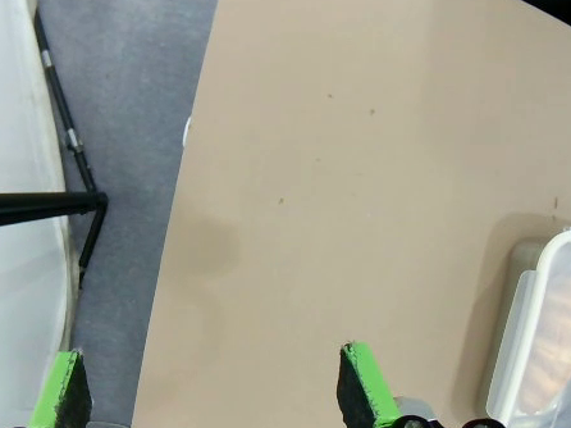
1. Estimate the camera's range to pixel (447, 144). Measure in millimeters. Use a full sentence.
The depth of pixel (447, 144) is 356 mm.
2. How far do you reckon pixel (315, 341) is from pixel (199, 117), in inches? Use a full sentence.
The real-world distance between pixel (315, 341) and pixel (199, 117) is approximately 7.6 in.
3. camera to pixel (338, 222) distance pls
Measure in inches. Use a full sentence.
Measured from the camera, pixel (338, 222) is 13.8 in away.
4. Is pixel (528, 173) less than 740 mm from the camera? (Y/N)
Y
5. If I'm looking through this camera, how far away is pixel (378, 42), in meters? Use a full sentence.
The distance between the lens and pixel (378, 42) is 0.346 m.
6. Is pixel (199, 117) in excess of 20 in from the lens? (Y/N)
N
